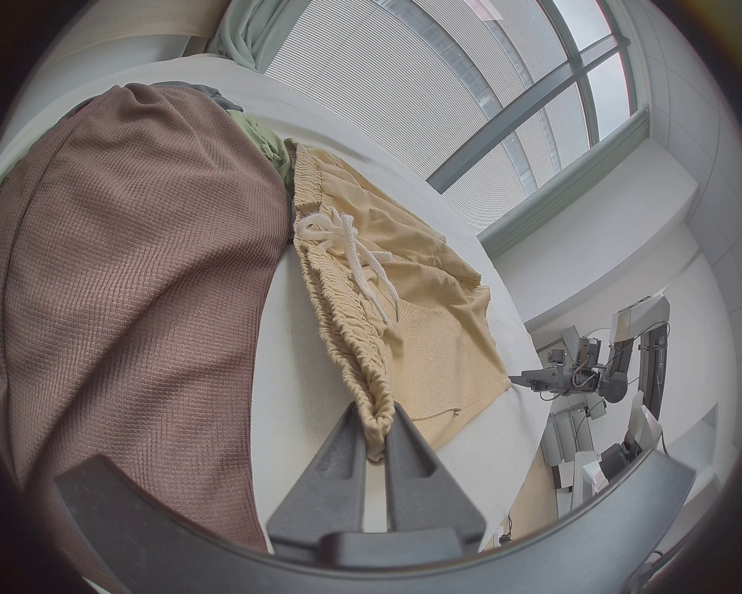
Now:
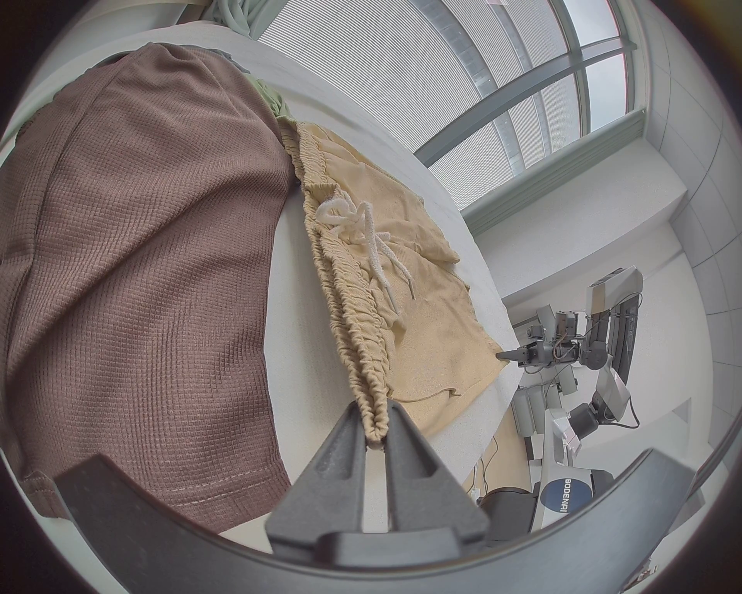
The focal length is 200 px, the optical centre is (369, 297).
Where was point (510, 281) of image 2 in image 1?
[532, 304]
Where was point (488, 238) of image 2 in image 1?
[506, 261]
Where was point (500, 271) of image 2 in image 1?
[521, 294]
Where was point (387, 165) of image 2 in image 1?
[400, 199]
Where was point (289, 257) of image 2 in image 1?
[280, 344]
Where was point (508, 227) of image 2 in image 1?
[526, 248]
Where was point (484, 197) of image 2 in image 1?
[500, 220]
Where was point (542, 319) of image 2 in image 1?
[567, 341]
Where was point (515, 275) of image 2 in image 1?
[537, 298]
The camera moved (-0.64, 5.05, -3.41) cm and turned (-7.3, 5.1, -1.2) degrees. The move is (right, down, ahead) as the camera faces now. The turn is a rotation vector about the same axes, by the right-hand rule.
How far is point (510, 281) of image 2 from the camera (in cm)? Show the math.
Same point in image 1: (532, 304)
Lens distortion: too large to triangulate
Depth by eye ≈ 177.6 cm
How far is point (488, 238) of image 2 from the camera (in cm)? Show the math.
Same point in image 1: (506, 261)
Lens distortion: too large to triangulate
Depth by eye ≈ 195.4 cm
